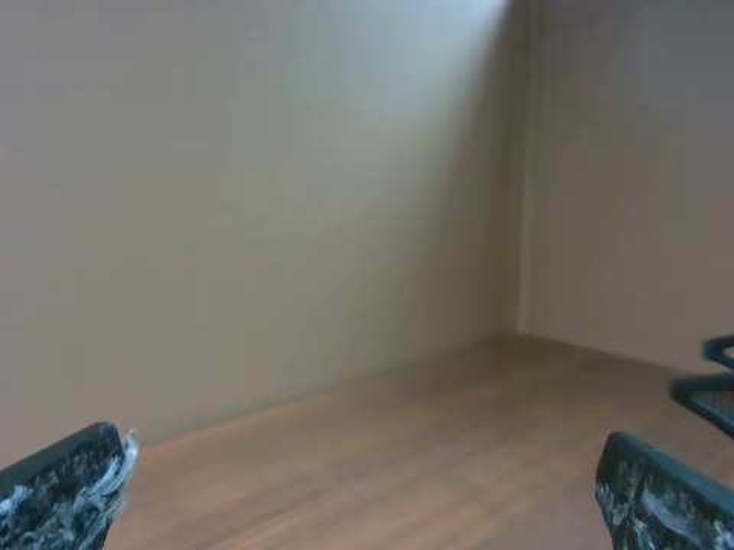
**Please tell me the depth of pixel 217,404 as seen from the camera. No need to be exact.**
Around 703 mm

**Report the depth value at pixel 220,294. No need to be exact.**
Around 683 mm

**So how far is pixel 217,404 from pixel 220,294? No need to be exact.**
Around 159 mm

**What is the distance between pixel 253,213 and pixel 29,193, measured point to point? No need to be exact.**
Around 264 mm

